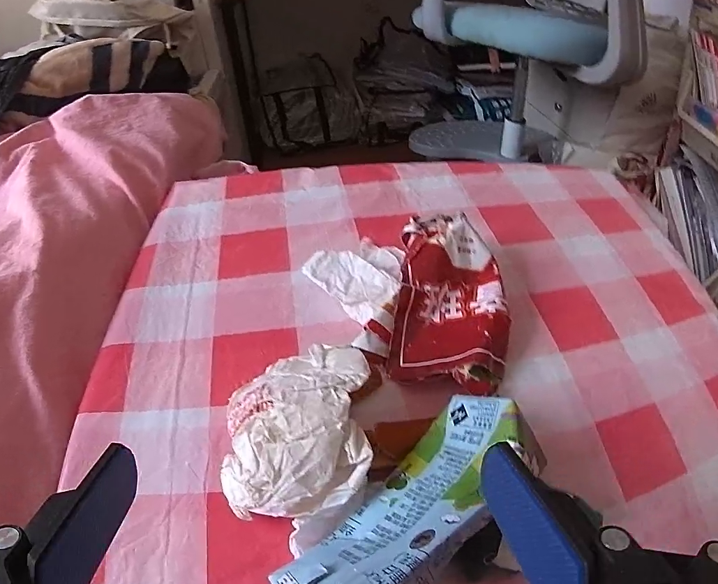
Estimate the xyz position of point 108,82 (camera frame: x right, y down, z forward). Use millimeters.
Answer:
(-370, -334, 524)

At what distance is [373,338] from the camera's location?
252 mm

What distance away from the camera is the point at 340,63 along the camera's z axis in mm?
1445

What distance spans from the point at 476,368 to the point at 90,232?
1.071 feet

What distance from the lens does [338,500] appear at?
16.9 cm

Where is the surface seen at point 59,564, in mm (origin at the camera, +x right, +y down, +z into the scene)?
(-57, 53, 56)

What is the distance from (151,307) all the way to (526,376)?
0.264m

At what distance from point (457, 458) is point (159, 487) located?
0.508 feet

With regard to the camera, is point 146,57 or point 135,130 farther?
point 146,57

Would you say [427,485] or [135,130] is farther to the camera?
[135,130]

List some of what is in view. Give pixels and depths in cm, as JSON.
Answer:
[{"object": "red-and-white checked table", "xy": [624, 307], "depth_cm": 29.1}, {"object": "red snack bag", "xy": [449, 307], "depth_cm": 27.4}, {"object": "grey-blue desk chair", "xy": [540, 20], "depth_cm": 56.4}, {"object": "blue-and-green milk carton", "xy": [400, 523], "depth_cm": 15.4}]

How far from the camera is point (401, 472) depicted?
181mm

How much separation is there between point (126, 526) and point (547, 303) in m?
0.307

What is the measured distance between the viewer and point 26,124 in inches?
17.55

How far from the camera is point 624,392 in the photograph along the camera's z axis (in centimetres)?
23.8

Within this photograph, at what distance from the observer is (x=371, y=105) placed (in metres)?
1.328

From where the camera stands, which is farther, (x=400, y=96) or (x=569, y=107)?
(x=400, y=96)

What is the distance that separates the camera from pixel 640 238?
0.349 metres
